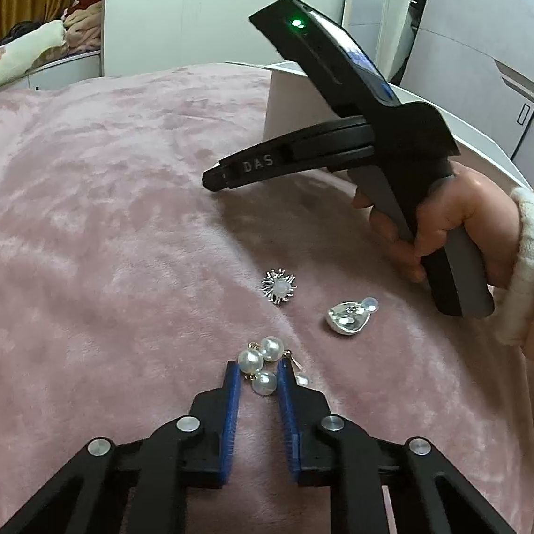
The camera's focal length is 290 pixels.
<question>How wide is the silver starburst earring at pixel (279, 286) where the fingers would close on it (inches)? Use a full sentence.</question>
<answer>A gripper closing on the silver starburst earring at pixel (279, 286) needs an opening of about 0.8 in.</answer>
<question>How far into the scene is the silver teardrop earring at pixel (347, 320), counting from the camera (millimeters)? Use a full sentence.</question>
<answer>The silver teardrop earring at pixel (347, 320) has a depth from the camera of 147 mm.</answer>
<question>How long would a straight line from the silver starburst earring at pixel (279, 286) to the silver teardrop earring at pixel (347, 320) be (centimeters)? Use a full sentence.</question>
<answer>The distance of the silver starburst earring at pixel (279, 286) from the silver teardrop earring at pixel (347, 320) is about 4.2 cm.</answer>
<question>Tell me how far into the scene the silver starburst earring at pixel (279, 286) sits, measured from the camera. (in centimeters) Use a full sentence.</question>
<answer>From where the picture was taken, the silver starburst earring at pixel (279, 286) is about 16.0 cm away.</answer>
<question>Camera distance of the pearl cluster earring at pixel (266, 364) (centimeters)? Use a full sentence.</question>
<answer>The distance from the camera to the pearl cluster earring at pixel (266, 364) is 12.4 cm.</answer>
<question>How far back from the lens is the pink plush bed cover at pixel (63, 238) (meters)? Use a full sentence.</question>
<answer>From where the picture was taken, the pink plush bed cover at pixel (63, 238) is about 0.132 m away.</answer>
